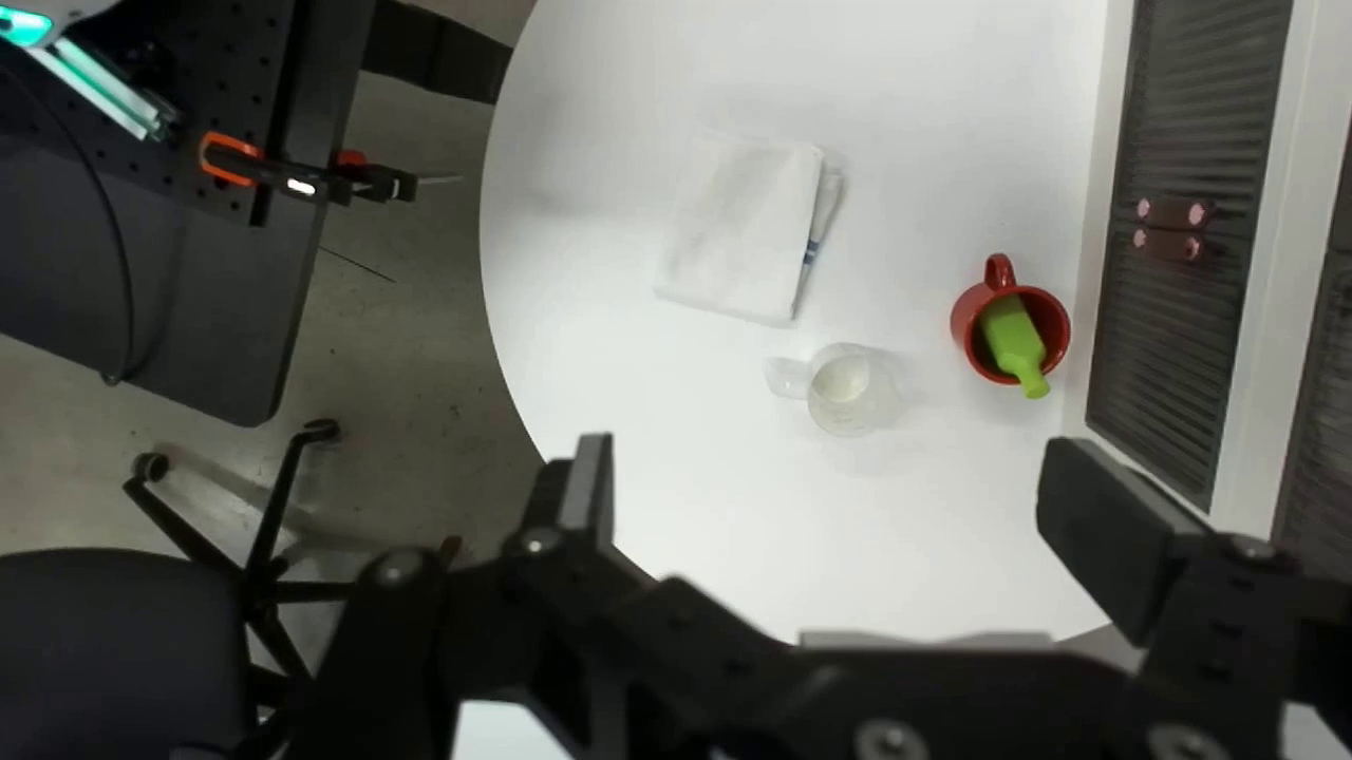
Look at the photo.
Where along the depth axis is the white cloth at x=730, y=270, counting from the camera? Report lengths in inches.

32.3 in.

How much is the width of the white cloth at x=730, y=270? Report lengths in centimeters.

13.9 cm.

